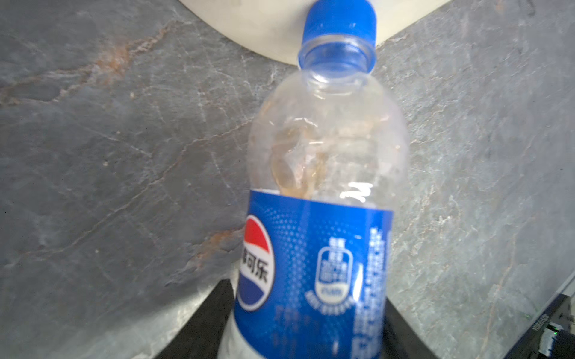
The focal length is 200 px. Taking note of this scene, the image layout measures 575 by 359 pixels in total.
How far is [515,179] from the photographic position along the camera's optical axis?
26.3 cm

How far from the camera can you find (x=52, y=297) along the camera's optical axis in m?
0.092

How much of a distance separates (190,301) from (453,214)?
0.812 feet

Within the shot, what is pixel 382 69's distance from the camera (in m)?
0.167

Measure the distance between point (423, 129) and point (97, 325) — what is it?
25.9cm

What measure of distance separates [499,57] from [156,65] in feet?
1.162

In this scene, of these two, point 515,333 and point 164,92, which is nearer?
point 164,92

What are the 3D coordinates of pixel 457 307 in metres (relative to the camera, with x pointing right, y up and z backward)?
(0.180, -0.133, -0.218)

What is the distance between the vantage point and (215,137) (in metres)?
0.118

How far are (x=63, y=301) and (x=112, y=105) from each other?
0.290 feet

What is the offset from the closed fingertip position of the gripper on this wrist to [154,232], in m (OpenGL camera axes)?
(-0.072, 0.023, -0.013)

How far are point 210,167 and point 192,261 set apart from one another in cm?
5.1

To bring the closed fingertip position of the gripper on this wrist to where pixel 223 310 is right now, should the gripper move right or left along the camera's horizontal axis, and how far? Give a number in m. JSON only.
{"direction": "left", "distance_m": 0.022}

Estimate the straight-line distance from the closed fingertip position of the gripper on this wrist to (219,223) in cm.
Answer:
5.5

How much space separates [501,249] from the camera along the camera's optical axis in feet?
0.830

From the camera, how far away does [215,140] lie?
0.118m

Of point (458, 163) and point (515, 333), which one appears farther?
point (515, 333)

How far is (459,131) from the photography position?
211mm

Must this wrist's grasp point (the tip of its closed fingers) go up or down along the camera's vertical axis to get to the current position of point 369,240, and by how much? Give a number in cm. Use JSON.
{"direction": "up", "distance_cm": 3.5}

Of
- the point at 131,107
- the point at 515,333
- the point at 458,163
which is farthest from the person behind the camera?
the point at 515,333

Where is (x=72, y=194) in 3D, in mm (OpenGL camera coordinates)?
(-102, -7, -94)

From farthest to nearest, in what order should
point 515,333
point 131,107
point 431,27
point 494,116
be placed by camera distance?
point 515,333, point 494,116, point 431,27, point 131,107

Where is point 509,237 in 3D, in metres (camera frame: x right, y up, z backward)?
(0.282, -0.073, -0.261)

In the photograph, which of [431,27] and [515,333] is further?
[515,333]

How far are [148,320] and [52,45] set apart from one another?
0.130 m

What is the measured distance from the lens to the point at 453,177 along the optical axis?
209mm

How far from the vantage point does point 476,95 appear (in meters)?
0.222
